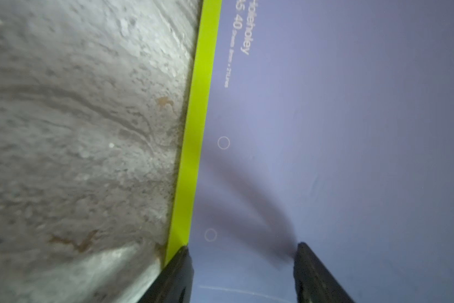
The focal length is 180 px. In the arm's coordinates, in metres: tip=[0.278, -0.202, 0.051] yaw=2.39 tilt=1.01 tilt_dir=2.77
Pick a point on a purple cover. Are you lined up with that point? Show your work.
Purple cover: pixel (355, 121)
Spot straight below the gripper: (225, 242)
Error right in the picture ≈ 0.040 m
Error up in the picture ≈ 0.062 m
Picture right, in the arm's axes = (cos(yaw), sin(yaw)) = (cos(2.39), sin(2.39)) = (-0.731, 0.683)
Picture up, in the arm's axes = (-sin(yaw), cos(yaw)) = (-0.683, -0.731)
Move = error right × picture right + error up × picture up = 0.040 × (-0.731, 0.683) + 0.062 × (-0.683, -0.731) = (-0.072, -0.018) m
Target = tip + move = (0.278, -0.202) + (-0.072, -0.018) = (0.206, -0.220) m
Length of the move = √((-0.072)² + (-0.018)²) = 0.074 m
Lined up (within 0.02 m)? 0.074 ≥ 0.02, so no
